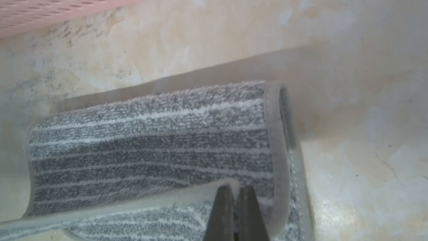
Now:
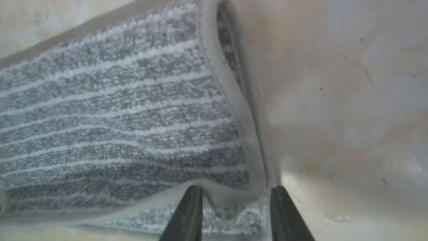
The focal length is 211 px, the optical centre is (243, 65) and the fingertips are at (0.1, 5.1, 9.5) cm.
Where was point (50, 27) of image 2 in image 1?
[130, 82]
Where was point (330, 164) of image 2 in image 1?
[360, 235]
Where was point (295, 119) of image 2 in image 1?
[334, 194]
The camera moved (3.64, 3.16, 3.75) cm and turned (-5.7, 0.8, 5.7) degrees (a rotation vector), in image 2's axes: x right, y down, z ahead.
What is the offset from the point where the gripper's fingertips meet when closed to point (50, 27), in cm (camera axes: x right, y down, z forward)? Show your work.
In image 1: (130, 82)
Lens distortion: small
With the camera's turn undone = (130, 82) rotated by (5.7, -0.8, -5.7) degrees = (128, 72)
Shift in x = 128 - 50 = 78 px
Pixels from centre = 128 - 243 = -115 px
Depth = (focal length * move right - pixels from centre * move ahead) / shift = (211 * 3.64 - (-115) * 3.75) / 78 = (768.04 - (-431.25)) / 78 = 1199.29 / 78 = 15.4 cm
Right of the camera: about -14.1 cm
Down from the camera: about -2.6 cm
From the fingertips = (right, down, depth) - fingertips = (-14.1, -2.6, 15.4) - (0.1, 5.1, 9.5) = (-14.2, -7.7, 5.9) cm
Between the fingers? no
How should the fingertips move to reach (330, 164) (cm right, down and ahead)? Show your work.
In image 1: (360, 235)
Lens distortion: small
With the camera's turn undone = (360, 235) rotated by (5.7, -0.8, -5.7) degrees = (363, 191)
Shift in x = 363 - 330 = 33 px
Pixels from centre = 363 - 243 = 120 px
Depth = (focal length * move right - pixels from centre * move ahead) / shift = (211 * 3.64 - 120 * 3.75) / 33 = (768.04 - 450) / 33 = 318.04 / 33 = 9.6 cm
Right of the camera: about 4.0 cm
Down from the camera: about 4.2 cm
From the fingertips = (right, down, depth) - fingertips = (4.0, 4.2, 9.6) - (0.1, 5.1, 9.5) = (3.9, -0.9, 0.1) cm
Between the fingers? maybe
